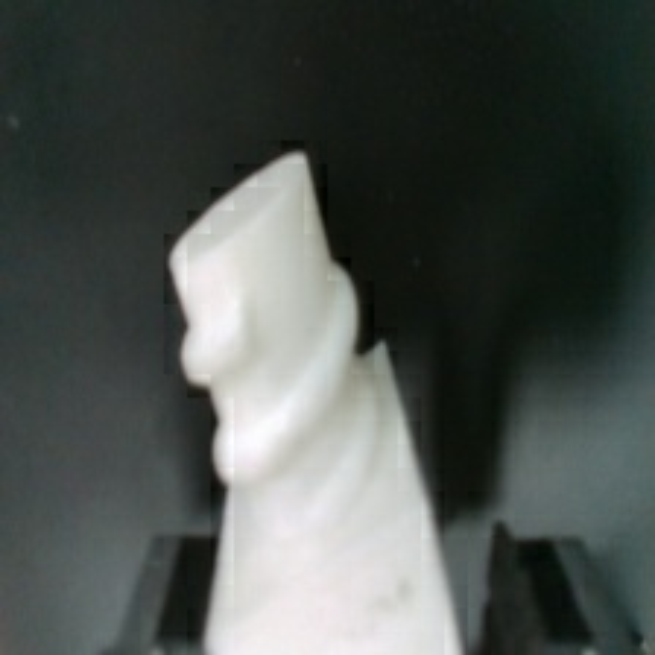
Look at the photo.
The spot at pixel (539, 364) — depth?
0.090 m.
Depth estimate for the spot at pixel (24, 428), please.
0.084 m.
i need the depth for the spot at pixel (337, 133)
0.078 m.
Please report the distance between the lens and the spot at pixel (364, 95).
0.077 m.
